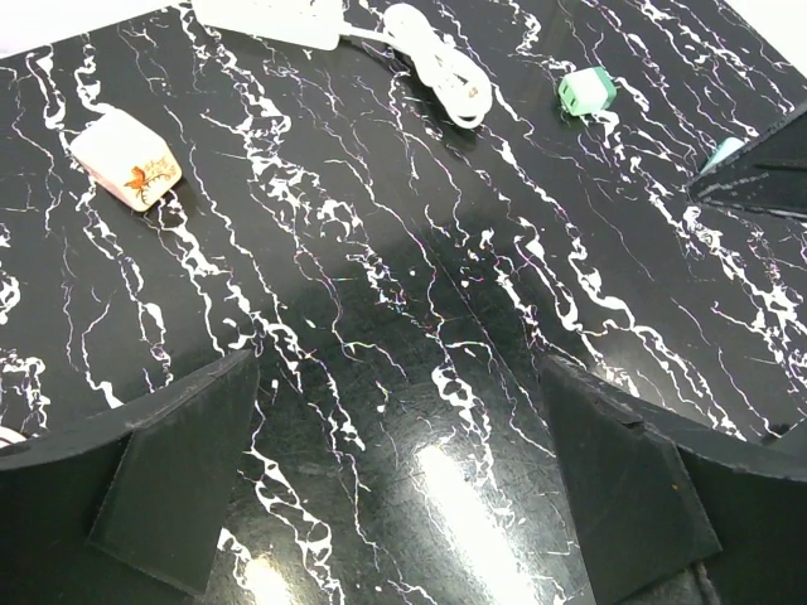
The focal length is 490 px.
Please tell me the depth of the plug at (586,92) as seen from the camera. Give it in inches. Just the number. 20.0
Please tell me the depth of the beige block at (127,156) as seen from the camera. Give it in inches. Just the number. 16.0
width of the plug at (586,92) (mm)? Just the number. 55
